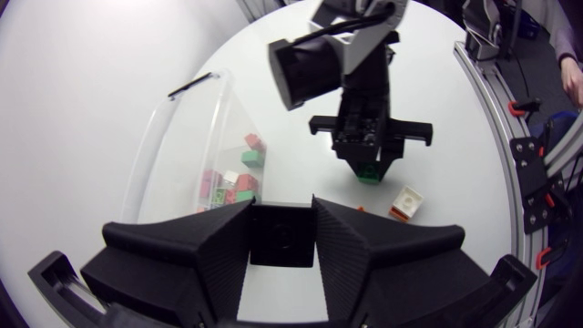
Determine the additional camera distance of pixel column 281, row 124 over pixel column 169, row 151. 7.9 cm.
In this picture, how far from the camera is pixel column 209, row 51? 86.4 cm.
So how far away from us is pixel column 376, row 114 in this picture? 18.9 cm.
